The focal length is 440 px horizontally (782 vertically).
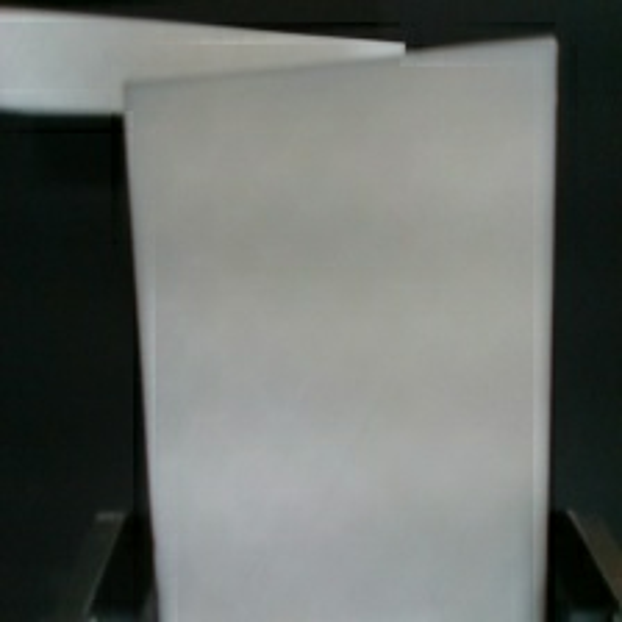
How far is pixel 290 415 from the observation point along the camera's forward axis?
0.232ft

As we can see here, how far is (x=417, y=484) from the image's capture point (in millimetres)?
72

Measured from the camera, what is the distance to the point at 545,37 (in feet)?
0.784

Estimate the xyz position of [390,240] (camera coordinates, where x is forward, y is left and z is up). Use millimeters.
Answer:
(67, -11, 6)

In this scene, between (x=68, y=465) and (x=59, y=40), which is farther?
(x=68, y=465)

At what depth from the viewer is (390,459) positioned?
0.071 m

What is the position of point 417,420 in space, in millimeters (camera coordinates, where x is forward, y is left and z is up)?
(70, -16, -10)

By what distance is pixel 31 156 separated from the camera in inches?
8.07

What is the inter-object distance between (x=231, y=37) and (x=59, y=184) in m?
0.094

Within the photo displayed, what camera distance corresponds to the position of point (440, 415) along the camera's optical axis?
7.0 centimetres

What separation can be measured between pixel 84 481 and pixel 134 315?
0.183 feet

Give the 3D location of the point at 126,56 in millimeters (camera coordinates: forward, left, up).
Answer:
(180, 77, 57)

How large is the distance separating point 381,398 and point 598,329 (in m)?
0.251

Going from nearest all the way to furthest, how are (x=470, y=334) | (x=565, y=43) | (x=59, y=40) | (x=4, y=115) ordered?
(x=470, y=334) < (x=59, y=40) < (x=4, y=115) < (x=565, y=43)

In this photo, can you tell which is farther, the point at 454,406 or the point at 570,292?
the point at 570,292

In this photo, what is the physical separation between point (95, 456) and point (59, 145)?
0.088 m

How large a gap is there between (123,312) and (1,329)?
0.056 meters

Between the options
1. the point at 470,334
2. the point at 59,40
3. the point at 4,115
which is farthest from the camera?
the point at 4,115

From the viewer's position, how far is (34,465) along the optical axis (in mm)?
221

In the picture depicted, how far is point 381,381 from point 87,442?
20.1cm

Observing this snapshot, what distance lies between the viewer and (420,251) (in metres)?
0.067

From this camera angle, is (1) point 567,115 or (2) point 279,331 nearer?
(2) point 279,331

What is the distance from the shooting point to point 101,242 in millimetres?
214
